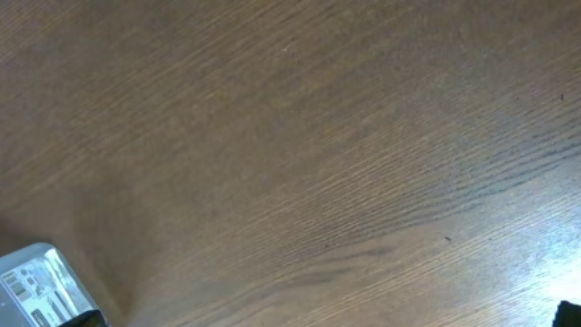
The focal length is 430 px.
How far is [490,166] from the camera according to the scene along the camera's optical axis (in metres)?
0.30

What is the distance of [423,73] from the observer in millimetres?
299

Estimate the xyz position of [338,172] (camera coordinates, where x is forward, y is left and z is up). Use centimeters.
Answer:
(32.0, -3.6, -0.7)

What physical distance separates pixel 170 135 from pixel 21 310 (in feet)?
0.52

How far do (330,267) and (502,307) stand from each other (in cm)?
13.6

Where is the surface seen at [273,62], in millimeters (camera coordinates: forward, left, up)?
(314, 11, 73)

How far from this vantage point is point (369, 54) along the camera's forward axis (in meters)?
0.30

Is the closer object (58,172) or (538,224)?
(538,224)

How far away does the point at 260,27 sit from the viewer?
1.020 ft

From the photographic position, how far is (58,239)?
366mm

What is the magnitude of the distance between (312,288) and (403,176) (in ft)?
0.38

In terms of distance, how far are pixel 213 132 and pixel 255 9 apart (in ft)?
0.31

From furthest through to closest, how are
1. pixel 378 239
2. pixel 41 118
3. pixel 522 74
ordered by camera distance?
pixel 41 118 → pixel 378 239 → pixel 522 74

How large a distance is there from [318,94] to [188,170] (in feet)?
0.39

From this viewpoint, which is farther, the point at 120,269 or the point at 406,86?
the point at 120,269

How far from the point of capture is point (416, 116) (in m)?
0.30

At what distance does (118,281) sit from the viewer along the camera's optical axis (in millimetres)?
364

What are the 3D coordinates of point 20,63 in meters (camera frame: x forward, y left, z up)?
(0.345, 0.209, 0.077)

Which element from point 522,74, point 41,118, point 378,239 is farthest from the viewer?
point 41,118

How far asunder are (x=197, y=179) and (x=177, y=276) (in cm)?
8.4

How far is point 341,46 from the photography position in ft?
1.00

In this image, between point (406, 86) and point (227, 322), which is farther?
point (227, 322)

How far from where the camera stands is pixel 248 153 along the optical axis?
1.076 feet
